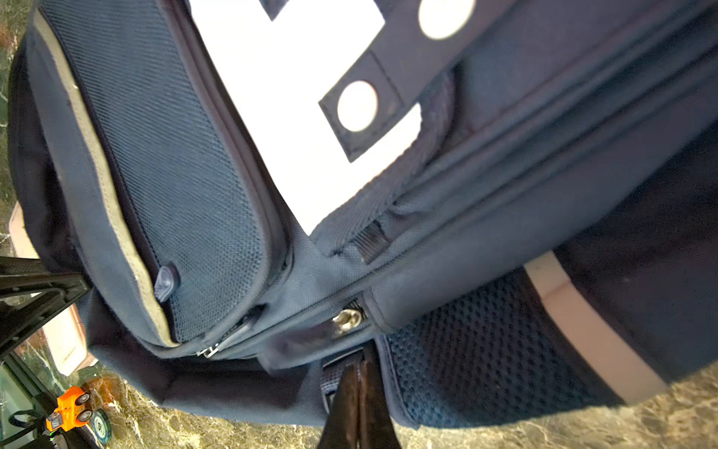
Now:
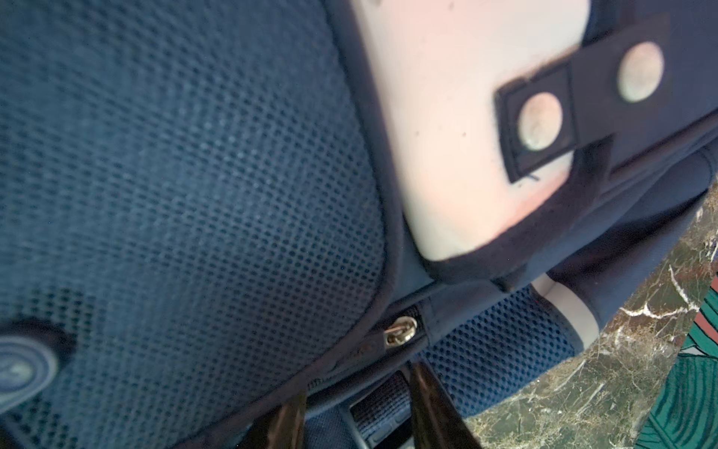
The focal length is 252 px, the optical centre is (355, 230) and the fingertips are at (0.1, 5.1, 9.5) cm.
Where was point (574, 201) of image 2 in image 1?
[409, 165]
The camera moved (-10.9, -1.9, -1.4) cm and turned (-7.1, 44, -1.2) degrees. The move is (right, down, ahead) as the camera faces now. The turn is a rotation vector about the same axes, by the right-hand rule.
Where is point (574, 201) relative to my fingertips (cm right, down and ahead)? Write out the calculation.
Same point in image 1: (409, 165)
Lens distortion: small
Corrected for the turn = (409, 165) rotated by (7.1, -44, 1.2) degrees = (198, 115)
Shift in x = 198 - 574 = -376 px
Pixels from centre = 198 - 355 = -157 px
Depth = (focal length · move right - pixels from centre · move ahead) / shift = (252 · (-10.9) - (-157) · (-1.4)) / (-376) = (-2746.8 - 219.8) / (-376) = -2966.6 / (-376) = 7.9 cm
Right of the camera = (x - centre x) · depth / focal length = (574 - 355) · 7.9 / 252 = 6.9 cm
Down from the camera = (y - centre y) · depth / focal length = (201 - 230) · 7.9 / 252 = -0.9 cm
From the fingertips = (right, down, depth) - fingertips = (6.9, -0.9, 7.9) - (0.1, 5.1, 9.5) = (6.8, -6.0, -1.6) cm
Between the fingers? no
